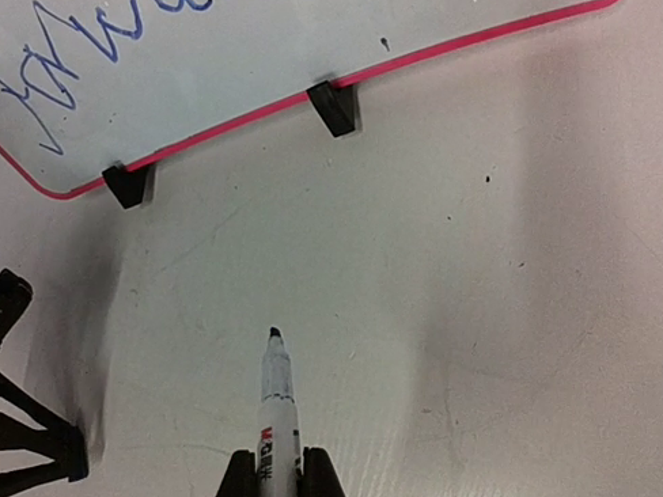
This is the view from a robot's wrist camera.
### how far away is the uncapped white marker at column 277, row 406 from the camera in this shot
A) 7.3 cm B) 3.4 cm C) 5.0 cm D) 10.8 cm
D

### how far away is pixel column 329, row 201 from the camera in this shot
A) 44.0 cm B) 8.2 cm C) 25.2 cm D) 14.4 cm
C

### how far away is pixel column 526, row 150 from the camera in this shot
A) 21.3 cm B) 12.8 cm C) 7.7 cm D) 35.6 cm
A

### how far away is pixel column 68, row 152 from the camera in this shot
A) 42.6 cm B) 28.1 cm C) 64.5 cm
B

